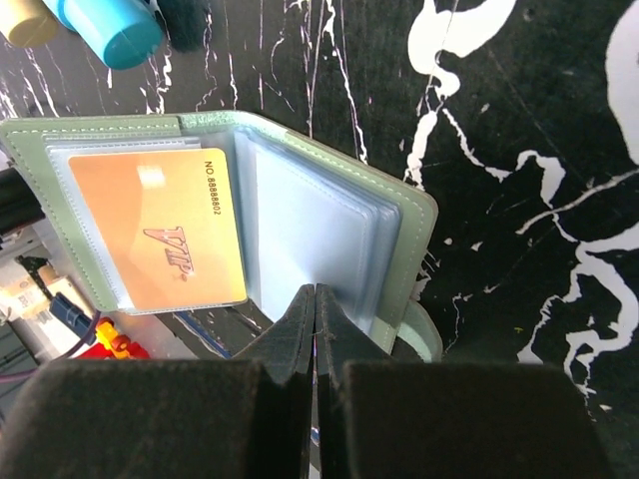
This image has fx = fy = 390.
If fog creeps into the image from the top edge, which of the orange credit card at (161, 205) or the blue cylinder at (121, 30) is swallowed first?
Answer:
The blue cylinder
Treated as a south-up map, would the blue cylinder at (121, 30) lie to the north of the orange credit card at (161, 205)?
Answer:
No
